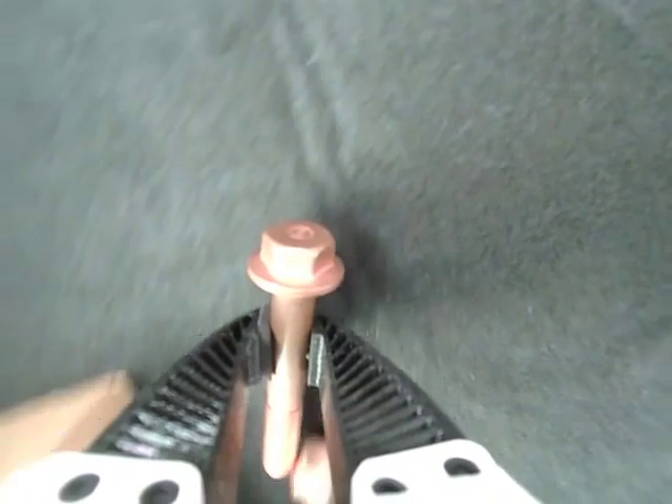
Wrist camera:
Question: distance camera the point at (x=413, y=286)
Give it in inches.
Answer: 5.6 in

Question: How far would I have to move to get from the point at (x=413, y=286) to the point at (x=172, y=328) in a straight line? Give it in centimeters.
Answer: 8.2 cm

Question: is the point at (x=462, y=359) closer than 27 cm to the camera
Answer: yes

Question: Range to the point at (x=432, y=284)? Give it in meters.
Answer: 0.141 m

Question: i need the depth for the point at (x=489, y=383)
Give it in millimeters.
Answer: 153 mm

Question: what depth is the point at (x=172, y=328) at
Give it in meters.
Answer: 0.162 m

